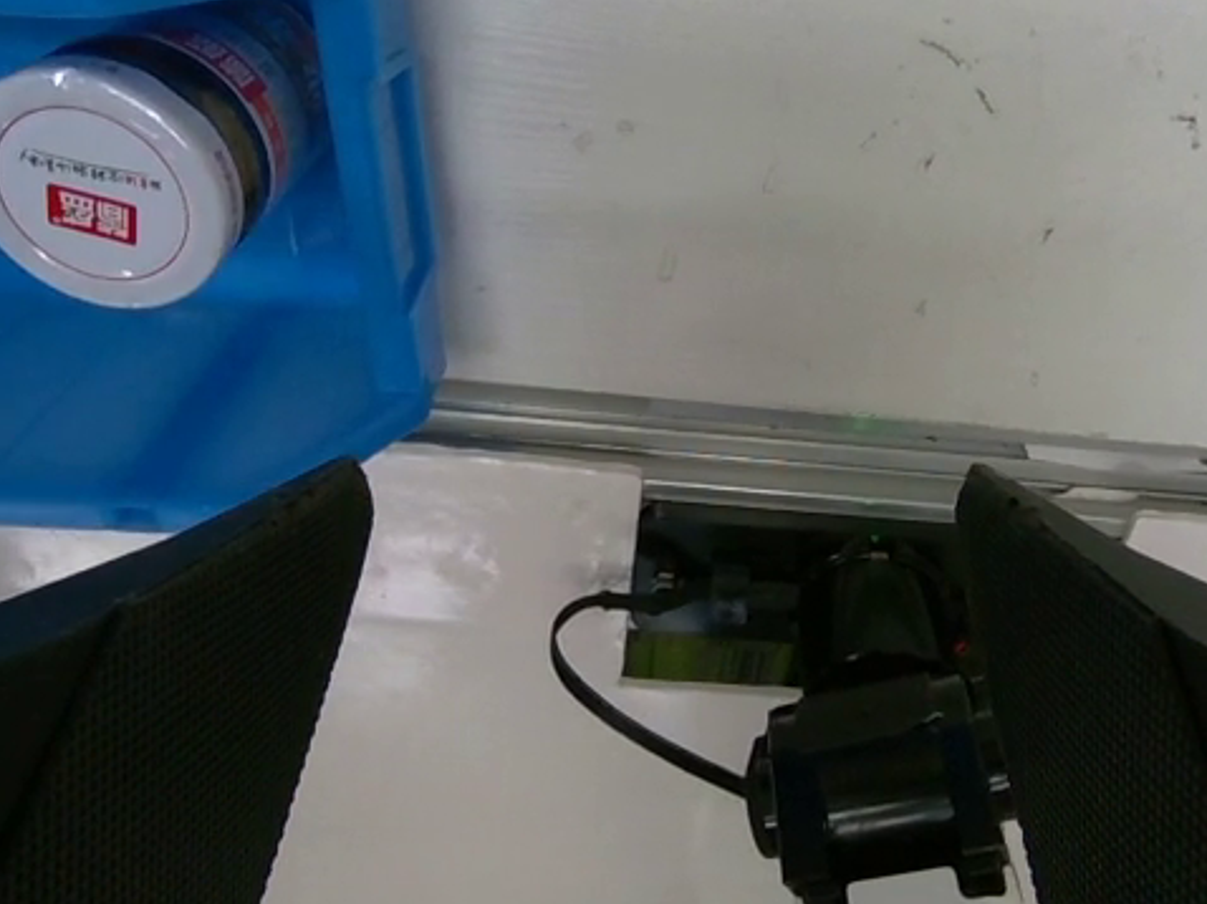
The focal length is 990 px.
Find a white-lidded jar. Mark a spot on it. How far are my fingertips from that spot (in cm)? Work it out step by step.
Where the fingertips would meet: pixel (660, 484), depth ≈ 14.9 cm
White-lidded jar: pixel (122, 162), depth ≈ 22.3 cm
Forward = object depth − fingertip depth = 22.3 − 14.9 = 7.4 cm
Right of the fingertips ≈ -12.6 cm
Down from the fingertips ≈ -6.5 cm
Straight-line distance = √(forward² + right² + down²) = √(7.4² + (-12.6)² + (-6.5)²) = 16.0 cm
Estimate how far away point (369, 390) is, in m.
0.31
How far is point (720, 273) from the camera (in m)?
0.35
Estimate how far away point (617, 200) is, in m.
0.34
